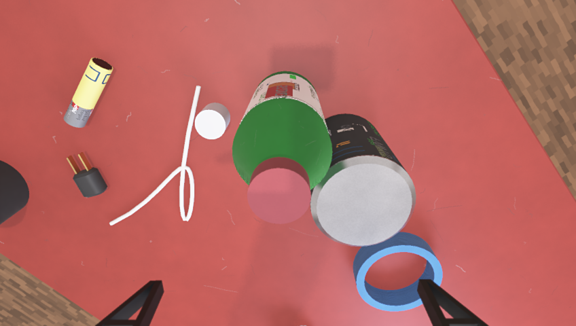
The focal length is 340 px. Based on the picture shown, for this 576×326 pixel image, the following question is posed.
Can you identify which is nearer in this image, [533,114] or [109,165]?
[109,165]

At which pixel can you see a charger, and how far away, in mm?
(87,177), 335 mm

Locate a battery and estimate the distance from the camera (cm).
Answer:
(87, 92), 30.0 cm

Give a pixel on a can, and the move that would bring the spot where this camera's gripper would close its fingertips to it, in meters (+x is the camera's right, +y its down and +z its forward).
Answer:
(361, 186), offset (0.049, -0.021, 0.130)

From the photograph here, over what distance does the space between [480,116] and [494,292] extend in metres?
0.228

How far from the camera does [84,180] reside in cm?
33.5

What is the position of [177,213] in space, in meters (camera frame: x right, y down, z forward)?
(-0.120, 0.055, 0.371)

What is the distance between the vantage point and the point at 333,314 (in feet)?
1.405

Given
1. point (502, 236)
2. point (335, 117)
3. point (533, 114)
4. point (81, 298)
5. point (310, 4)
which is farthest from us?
point (533, 114)

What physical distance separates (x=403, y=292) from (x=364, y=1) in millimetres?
320

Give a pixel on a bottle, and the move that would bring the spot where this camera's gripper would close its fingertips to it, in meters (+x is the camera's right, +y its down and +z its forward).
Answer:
(282, 142), offset (-0.003, -0.047, 0.077)

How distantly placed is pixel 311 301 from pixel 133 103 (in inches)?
11.91

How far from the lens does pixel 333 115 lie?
0.325 meters

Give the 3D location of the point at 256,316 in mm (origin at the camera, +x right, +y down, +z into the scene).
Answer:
(-40, 194, 432)

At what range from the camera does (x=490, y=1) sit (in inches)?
35.28

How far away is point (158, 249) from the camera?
1.282 feet

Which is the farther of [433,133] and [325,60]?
[433,133]

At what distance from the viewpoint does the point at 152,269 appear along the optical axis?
40.3cm

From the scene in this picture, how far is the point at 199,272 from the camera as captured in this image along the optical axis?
0.403m

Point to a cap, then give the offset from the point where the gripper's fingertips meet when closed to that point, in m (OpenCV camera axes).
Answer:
(212,121), offset (-0.067, -0.073, 0.200)

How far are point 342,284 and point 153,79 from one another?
0.307 metres

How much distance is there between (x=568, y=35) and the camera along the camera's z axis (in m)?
0.928
